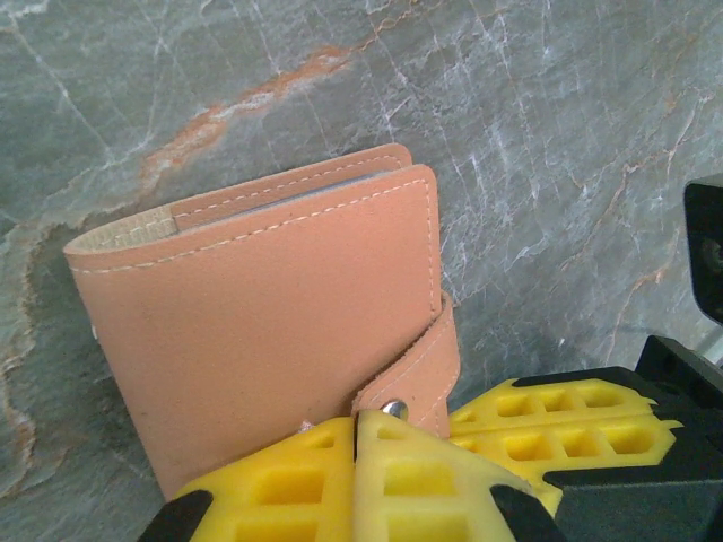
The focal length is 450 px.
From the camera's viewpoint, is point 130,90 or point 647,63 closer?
point 130,90

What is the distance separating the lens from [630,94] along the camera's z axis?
0.607ft

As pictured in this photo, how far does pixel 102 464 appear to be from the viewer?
0.089 metres

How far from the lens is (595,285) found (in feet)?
0.661

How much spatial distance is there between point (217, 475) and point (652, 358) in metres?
0.154

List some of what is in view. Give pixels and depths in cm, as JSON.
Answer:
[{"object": "folded card holder", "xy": [271, 294], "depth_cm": 7.8}]

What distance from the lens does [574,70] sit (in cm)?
15.8

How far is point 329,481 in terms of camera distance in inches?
2.58

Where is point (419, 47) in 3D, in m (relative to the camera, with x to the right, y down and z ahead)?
(0.017, -0.058, 0.115)

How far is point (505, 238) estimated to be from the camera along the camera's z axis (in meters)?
0.154

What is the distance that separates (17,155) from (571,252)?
18.1cm

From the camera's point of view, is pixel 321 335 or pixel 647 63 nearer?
pixel 321 335

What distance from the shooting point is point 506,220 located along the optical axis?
0.152 meters

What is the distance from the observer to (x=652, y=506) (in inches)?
3.85

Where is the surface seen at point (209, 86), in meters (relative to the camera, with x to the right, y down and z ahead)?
(-0.029, -0.036, 0.086)

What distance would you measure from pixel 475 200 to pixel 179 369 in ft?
0.335

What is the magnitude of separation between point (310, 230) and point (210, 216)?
0.87 inches

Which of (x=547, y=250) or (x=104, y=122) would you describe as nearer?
(x=104, y=122)
